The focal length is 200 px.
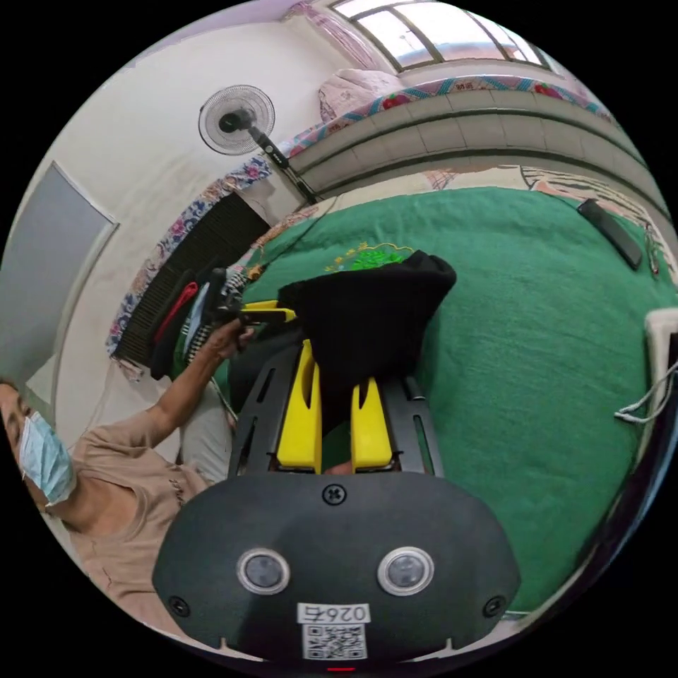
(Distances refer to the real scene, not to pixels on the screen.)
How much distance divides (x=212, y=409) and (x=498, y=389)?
29.43 inches

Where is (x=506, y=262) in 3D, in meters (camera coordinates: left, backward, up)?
(-0.324, -0.284, 0.162)

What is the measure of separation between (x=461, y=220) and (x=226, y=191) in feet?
5.52

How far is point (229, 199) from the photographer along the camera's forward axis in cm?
117.4

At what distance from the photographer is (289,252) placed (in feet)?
2.82

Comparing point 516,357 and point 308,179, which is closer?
point 516,357

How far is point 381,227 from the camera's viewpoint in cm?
54.4

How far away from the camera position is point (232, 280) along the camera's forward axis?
3.070ft

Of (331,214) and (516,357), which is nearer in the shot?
(516,357)

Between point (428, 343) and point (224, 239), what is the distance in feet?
5.43

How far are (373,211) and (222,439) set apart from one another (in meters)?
0.93

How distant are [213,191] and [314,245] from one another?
1.22m

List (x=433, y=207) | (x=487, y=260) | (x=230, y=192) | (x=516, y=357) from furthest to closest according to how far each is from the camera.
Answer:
1. (x=230, y=192)
2. (x=433, y=207)
3. (x=487, y=260)
4. (x=516, y=357)

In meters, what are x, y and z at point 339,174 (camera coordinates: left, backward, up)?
(0.006, -1.301, 1.439)

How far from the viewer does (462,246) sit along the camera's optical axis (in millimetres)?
355

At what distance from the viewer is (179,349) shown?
2.558 feet

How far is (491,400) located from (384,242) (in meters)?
0.47

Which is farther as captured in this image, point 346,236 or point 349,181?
point 349,181

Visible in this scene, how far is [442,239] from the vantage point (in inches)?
15.52

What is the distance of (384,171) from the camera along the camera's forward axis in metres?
1.12

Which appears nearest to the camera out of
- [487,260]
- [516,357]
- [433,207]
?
[516,357]

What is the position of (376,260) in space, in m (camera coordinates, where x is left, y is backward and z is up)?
(-0.095, -0.489, 0.223)

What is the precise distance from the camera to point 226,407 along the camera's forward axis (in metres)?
0.58
